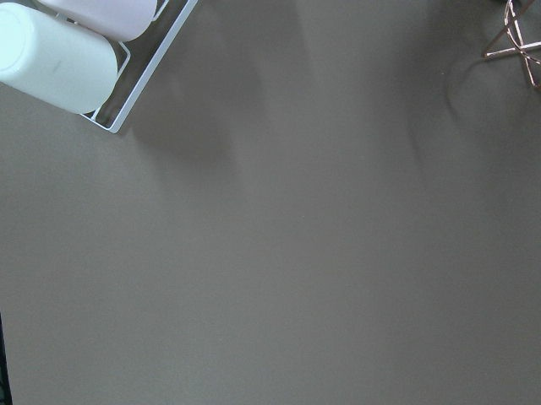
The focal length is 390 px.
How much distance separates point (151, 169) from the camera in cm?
42.8

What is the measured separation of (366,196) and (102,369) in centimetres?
33.2

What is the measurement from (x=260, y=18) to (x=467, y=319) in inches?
14.77

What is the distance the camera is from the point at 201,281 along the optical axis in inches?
16.23

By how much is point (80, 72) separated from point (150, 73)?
12.9 cm

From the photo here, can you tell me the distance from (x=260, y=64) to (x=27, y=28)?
0.219m

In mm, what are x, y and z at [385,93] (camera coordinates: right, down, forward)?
(118, -115, 405)

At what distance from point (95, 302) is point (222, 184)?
18.7 cm

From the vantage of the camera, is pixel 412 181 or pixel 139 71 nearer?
pixel 412 181

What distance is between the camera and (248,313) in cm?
40.4

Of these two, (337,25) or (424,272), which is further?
(337,25)

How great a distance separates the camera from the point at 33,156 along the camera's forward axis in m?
0.444

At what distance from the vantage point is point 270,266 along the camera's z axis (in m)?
0.405

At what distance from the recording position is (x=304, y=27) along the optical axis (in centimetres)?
42.0

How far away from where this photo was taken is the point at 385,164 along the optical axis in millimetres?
400

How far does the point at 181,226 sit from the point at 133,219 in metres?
0.054

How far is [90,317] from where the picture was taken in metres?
0.423

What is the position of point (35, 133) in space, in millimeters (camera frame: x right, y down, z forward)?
(-268, -81, 446)

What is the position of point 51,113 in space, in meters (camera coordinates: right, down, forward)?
(-0.250, -0.104, 0.446)

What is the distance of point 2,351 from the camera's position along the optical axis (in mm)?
431

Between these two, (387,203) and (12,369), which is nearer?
(387,203)
